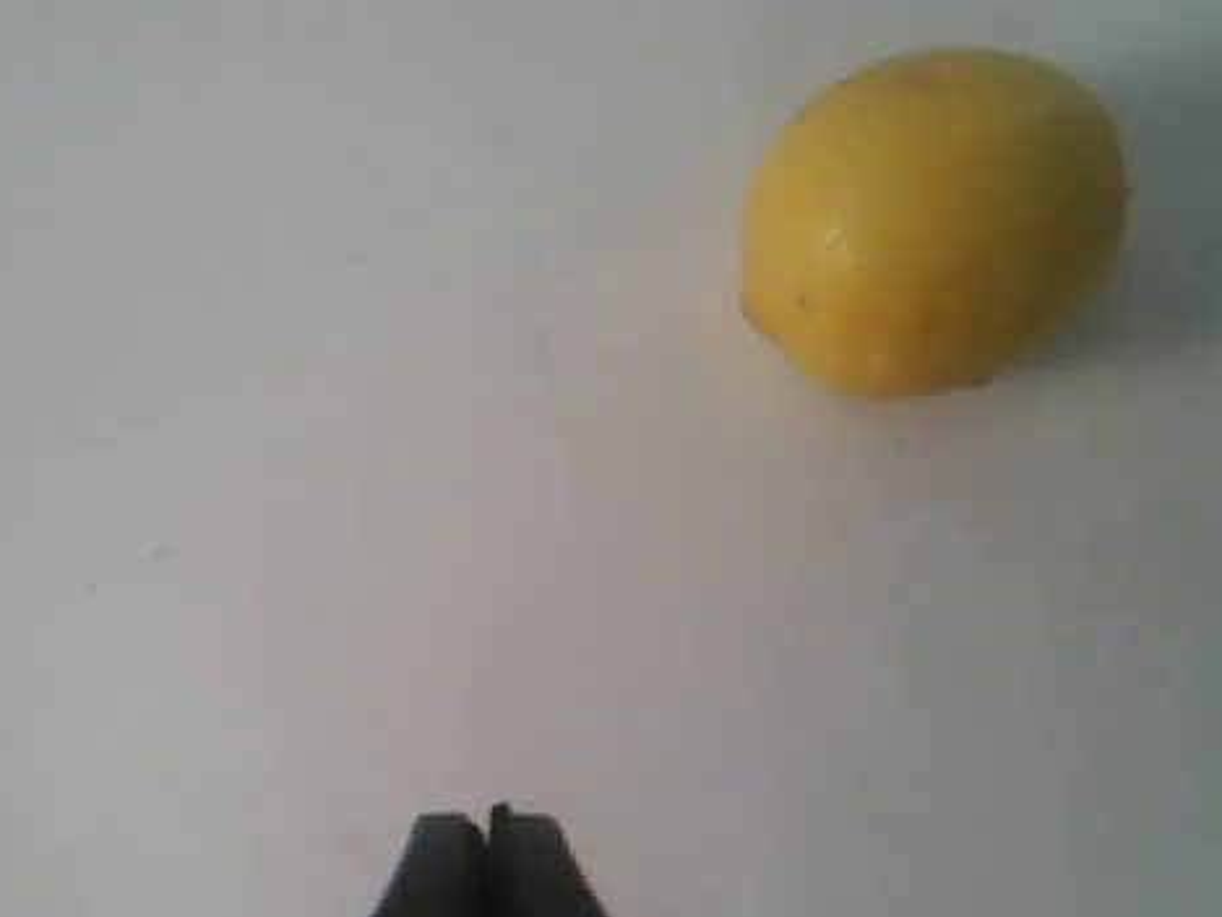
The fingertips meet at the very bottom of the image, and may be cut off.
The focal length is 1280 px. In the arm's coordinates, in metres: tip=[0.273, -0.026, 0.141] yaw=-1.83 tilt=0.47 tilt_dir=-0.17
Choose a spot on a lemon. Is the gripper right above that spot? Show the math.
Lemon: pixel (936, 209)
Spot straight below the gripper: (505, 802)
Error right in the picture ≈ 0.068 m
Error up in the picture ≈ 0.097 m
Picture right, in the arm's axes = (cos(yaw), sin(yaw)) = (cos(-1.83), sin(-1.83)) = (-0.256, -0.967)
Picture up, in the arm's axes = (-sin(yaw), cos(yaw)) = (0.967, -0.256)
Move = error right · picture right + error up · picture up = 0.068 · (-0.256, -0.967) + 0.097 · (0.967, -0.256) = (0.076, -0.091) m
New position = tip + move = (0.273, -0.026) + (0.076, -0.091) = (0.349, -0.117) m
Distance to move = √(0.076² + (-0.091)²) = 0.119 m
Lined up (within 0.02 m)? 0.119 ≥ 0.02, so no
